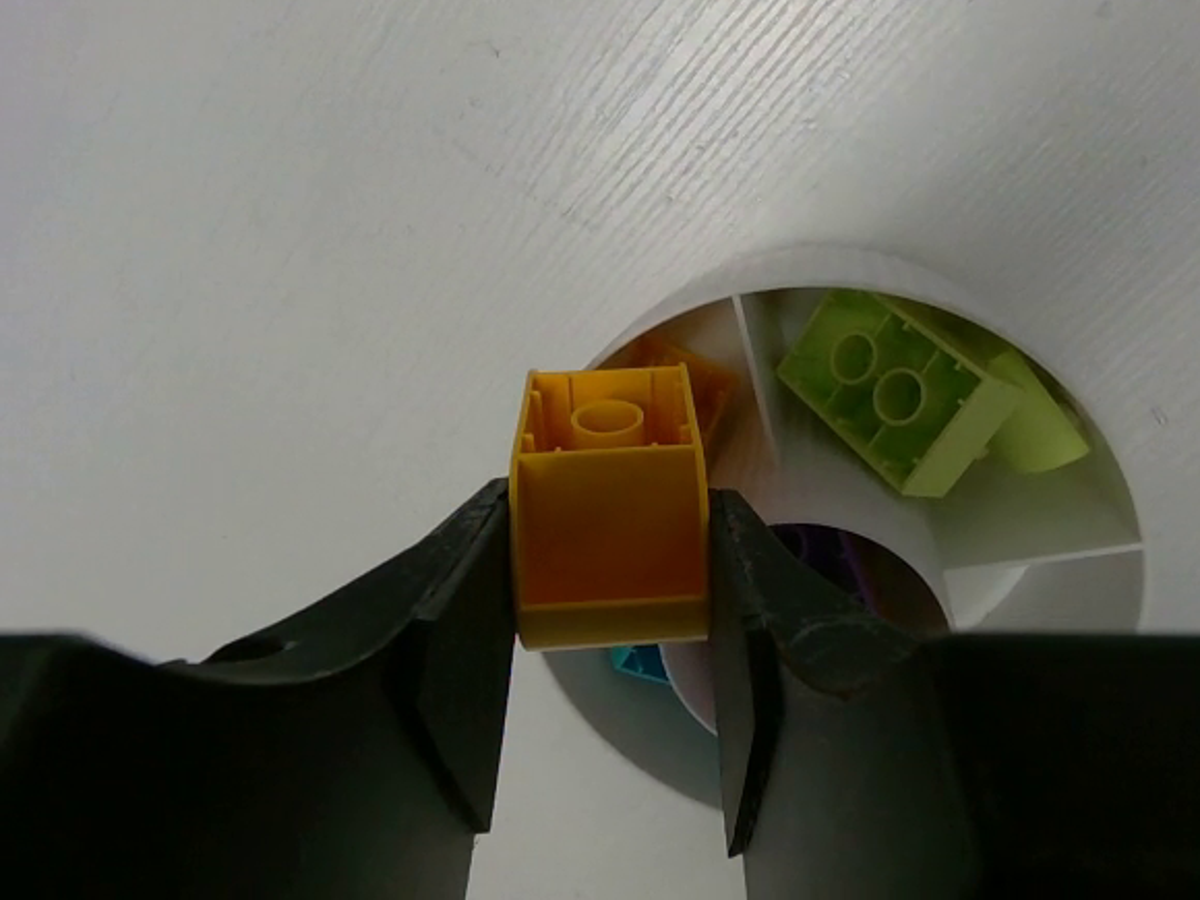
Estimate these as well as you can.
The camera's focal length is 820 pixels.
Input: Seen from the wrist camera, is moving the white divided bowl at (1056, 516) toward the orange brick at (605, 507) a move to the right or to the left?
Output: Left.
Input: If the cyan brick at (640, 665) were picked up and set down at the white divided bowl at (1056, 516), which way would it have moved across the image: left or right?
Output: Right.
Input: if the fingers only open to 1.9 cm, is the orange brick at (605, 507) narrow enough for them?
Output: No.
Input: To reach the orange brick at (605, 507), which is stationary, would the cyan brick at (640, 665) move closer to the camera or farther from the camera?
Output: Closer.
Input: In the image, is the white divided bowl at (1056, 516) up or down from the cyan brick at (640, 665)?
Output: Up.
